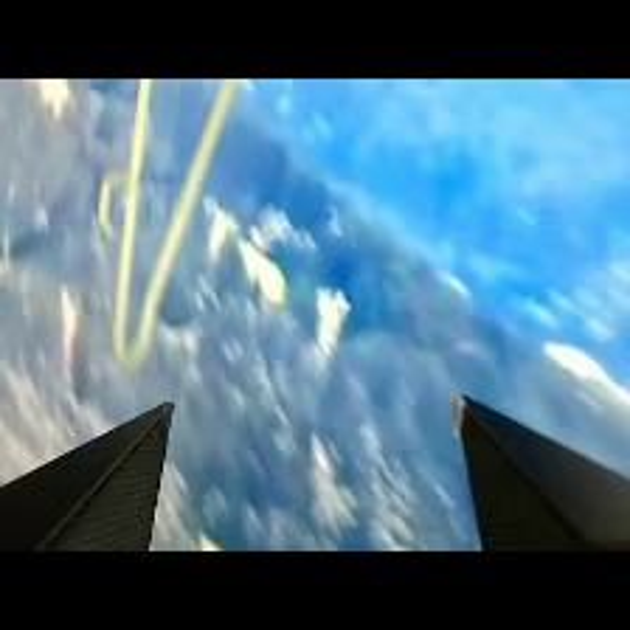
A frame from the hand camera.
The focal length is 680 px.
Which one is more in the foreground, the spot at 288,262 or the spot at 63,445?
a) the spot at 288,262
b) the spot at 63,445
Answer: a)
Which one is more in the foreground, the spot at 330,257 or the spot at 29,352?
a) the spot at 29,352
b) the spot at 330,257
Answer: b)
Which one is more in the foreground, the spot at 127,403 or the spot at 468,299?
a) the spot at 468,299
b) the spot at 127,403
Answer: a)
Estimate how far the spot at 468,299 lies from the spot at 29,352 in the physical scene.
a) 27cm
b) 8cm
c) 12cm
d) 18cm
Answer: d)
